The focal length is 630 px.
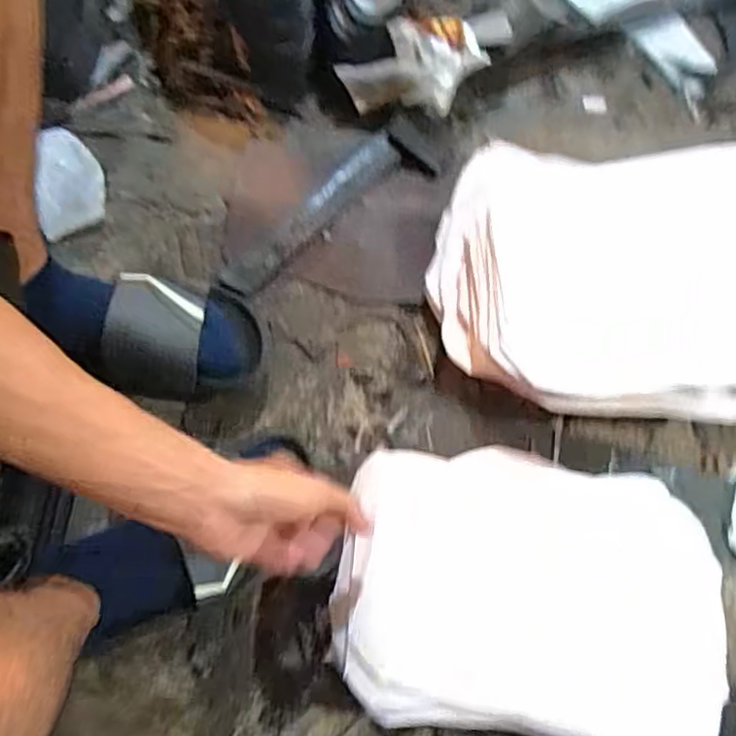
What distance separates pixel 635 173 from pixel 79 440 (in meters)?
0.482

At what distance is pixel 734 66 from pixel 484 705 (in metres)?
0.726

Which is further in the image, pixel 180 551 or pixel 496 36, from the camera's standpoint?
pixel 496 36

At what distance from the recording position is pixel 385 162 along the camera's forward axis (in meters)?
0.660

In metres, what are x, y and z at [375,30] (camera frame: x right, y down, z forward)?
(0.009, -0.350, 0.660)

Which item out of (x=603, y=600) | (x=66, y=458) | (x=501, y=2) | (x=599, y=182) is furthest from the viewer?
(x=501, y=2)

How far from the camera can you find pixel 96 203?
66.0cm

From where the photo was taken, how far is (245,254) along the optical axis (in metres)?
0.632

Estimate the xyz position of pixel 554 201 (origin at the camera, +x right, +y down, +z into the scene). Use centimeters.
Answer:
(17.2, -15.3, 57.0)

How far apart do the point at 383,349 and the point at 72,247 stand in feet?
1.075

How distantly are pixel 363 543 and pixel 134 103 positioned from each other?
1.838ft

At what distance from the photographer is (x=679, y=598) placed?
0.495 meters

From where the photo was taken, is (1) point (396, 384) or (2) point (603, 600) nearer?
(2) point (603, 600)

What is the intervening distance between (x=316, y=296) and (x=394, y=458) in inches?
7.46

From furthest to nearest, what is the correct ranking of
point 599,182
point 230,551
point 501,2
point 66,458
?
point 501,2 > point 599,182 > point 230,551 > point 66,458

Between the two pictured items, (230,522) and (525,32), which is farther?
(525,32)

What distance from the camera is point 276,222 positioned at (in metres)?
0.640

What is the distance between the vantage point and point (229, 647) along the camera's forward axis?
54.7 cm

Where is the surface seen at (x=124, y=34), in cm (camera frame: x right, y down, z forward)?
(-29.1, -40.1, 78.4)

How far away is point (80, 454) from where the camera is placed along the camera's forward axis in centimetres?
36.6

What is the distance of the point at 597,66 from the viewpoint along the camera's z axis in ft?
2.353

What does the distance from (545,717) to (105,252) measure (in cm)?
57.5

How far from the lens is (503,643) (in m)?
0.482
